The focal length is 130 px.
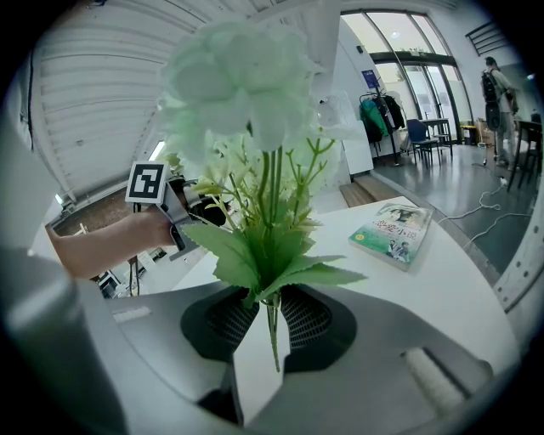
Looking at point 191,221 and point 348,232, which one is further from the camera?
point 348,232

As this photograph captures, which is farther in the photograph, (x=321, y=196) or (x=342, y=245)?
(x=321, y=196)

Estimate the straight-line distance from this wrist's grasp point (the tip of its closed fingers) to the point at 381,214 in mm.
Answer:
388

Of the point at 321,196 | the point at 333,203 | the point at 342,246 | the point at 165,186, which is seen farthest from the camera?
the point at 321,196

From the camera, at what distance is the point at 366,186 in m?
1.855

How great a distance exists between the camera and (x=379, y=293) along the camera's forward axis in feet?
0.484

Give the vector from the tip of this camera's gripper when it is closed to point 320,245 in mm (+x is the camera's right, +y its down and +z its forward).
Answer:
(130, 30, 206)

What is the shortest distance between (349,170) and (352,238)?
108.87 inches

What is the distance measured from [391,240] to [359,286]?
142 mm

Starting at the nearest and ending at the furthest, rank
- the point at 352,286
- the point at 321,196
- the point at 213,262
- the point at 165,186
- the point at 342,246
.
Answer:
the point at 165,186, the point at 352,286, the point at 342,246, the point at 213,262, the point at 321,196

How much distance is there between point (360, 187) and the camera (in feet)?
6.734

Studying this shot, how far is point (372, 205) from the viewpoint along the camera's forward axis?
0.376 m

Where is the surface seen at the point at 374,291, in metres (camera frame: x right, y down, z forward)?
(0.161, 0.125, 0.154)

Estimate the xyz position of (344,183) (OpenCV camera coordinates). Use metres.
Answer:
(1.587, -0.673, 2.594)

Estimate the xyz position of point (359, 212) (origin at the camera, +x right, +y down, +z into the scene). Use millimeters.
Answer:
(283, -2, 373)

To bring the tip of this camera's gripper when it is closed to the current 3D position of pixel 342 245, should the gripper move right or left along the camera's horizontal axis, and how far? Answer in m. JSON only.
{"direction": "right", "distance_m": 0.174}

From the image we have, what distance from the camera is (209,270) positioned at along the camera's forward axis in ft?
1.276

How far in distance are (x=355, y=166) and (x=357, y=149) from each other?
337 millimetres

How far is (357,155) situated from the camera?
2233 mm

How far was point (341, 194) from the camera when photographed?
2410mm

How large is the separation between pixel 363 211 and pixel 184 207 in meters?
0.475

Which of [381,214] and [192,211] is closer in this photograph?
[192,211]

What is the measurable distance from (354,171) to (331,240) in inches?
109.87

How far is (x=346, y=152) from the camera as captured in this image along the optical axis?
230.2cm

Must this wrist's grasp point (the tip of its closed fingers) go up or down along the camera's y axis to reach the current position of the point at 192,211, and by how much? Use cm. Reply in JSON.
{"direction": "up", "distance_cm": 5.5}

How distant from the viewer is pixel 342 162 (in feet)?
7.949

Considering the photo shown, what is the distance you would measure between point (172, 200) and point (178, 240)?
0.066m
